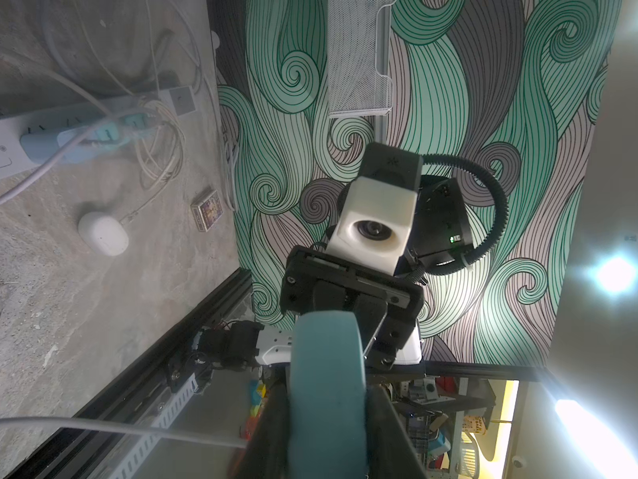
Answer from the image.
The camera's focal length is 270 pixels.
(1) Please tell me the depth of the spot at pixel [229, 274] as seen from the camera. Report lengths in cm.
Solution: About 72.7cm
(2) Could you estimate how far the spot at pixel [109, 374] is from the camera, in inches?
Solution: About 14.9in
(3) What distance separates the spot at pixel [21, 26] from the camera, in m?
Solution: About 0.289m
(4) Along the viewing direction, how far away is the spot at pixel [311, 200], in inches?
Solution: About 31.2in
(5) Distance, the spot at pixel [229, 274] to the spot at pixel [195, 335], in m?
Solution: About 0.196m
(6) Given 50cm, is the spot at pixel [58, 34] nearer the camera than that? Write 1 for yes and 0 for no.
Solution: 1
